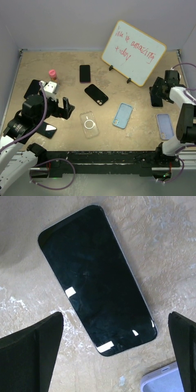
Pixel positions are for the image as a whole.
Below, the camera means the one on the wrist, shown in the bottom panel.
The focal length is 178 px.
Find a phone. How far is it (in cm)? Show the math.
Pixel: (96, 278)
Edges: (66, 218), (131, 348)
Size in the image = sqrt((131 - 66)**2 + (348 - 218)**2) = 145 px
Real size ~ 14.8 cm
Distance from the camera = focal length * real size / size in the image = 178 * 14.8 / 145 = 18.2 cm
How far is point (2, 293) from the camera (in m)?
0.20
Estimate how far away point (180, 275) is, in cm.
17.6
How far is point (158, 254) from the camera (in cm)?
17.1
